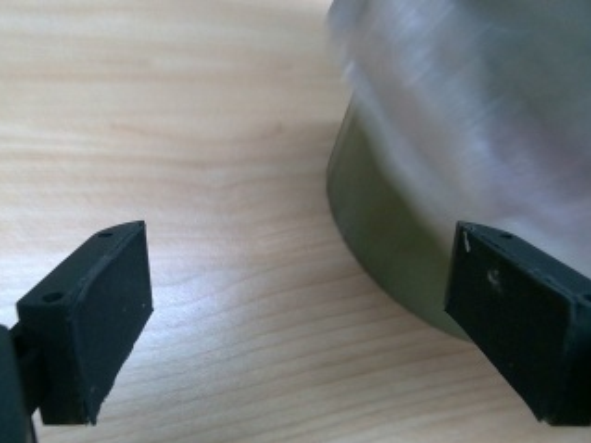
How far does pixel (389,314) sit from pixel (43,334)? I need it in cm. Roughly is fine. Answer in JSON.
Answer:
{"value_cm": 16}
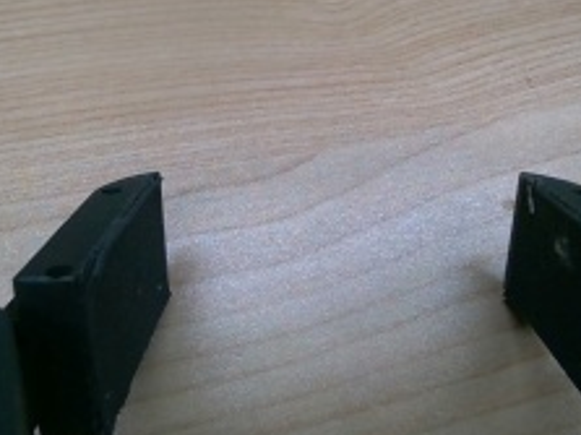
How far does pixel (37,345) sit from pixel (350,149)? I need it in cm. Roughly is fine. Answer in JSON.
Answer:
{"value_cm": 7}
